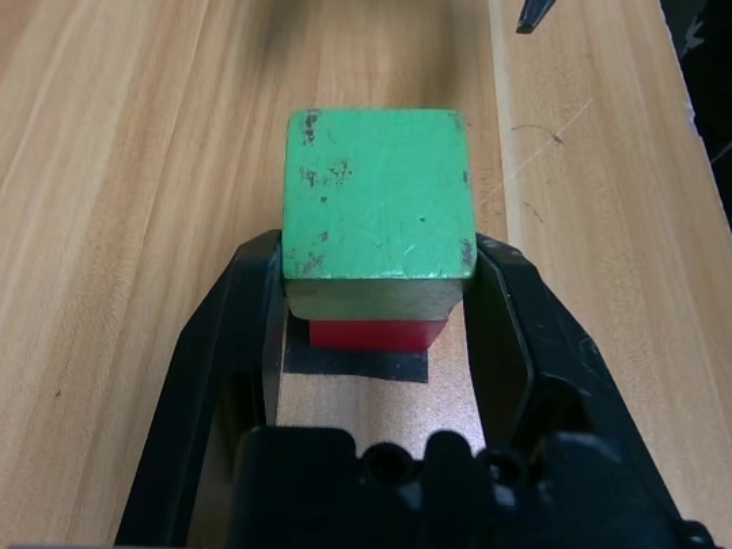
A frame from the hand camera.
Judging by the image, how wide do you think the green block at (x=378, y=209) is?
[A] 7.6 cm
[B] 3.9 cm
[B] 3.9 cm
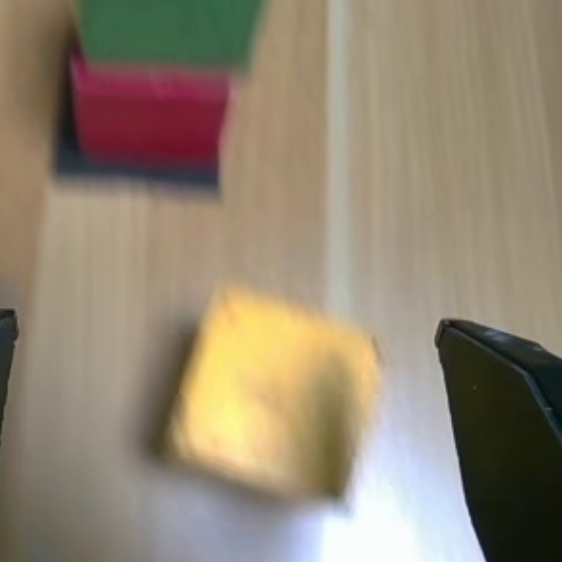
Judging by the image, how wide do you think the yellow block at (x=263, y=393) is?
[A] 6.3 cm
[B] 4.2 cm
[B] 4.2 cm
